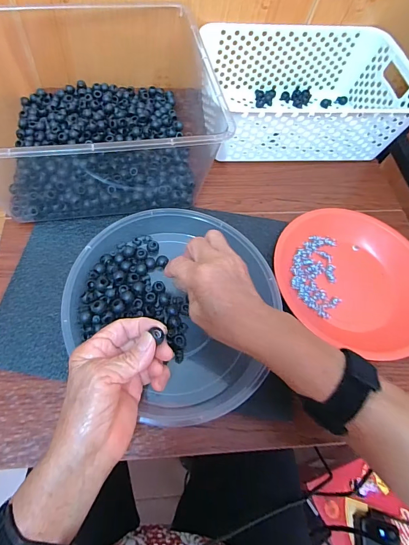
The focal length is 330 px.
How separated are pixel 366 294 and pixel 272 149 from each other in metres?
0.243

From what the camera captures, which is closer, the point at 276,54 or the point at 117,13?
the point at 117,13

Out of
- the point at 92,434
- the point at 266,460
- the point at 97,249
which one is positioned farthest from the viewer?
the point at 266,460

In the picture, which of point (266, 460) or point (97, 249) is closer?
point (97, 249)

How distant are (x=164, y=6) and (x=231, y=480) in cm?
68.5

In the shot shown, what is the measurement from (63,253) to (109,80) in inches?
13.97

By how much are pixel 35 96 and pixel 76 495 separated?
541 mm

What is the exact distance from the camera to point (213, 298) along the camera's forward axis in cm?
29.6

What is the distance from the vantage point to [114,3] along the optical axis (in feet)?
1.411

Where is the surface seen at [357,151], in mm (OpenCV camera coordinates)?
(233, -197, 524)

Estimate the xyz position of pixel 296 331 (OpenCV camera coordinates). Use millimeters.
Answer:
(75, 46, 300)

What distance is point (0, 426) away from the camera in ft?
1.071

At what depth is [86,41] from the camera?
1.551 feet

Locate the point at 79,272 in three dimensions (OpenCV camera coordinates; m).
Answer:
(-0.146, -0.003, 0.360)

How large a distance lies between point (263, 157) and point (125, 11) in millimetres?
310

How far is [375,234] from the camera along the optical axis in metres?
0.474

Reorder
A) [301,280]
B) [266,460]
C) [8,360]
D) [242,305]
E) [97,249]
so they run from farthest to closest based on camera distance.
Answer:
[266,460] > [301,280] > [97,249] > [8,360] > [242,305]

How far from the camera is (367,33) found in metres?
0.523

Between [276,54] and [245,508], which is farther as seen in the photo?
[276,54]

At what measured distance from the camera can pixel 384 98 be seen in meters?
0.541

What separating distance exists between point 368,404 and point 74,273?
0.970ft

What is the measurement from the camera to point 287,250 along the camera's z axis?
0.446 meters

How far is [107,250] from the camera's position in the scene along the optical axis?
1.311 ft
